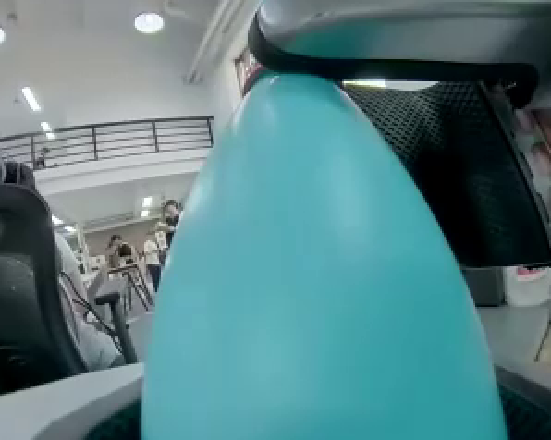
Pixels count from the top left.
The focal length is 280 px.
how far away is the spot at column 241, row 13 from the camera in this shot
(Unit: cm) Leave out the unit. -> 445
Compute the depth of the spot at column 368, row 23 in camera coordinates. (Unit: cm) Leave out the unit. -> 7
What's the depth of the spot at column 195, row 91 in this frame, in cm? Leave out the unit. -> 614
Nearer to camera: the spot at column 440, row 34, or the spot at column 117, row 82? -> spot at column 440, row 34
